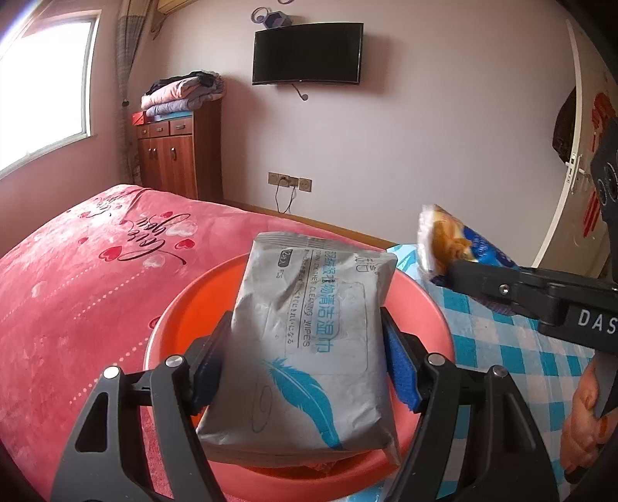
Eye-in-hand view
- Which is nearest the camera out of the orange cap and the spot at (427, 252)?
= Not visible.
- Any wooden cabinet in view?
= Yes.
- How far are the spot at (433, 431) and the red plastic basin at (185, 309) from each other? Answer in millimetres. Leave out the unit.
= 181
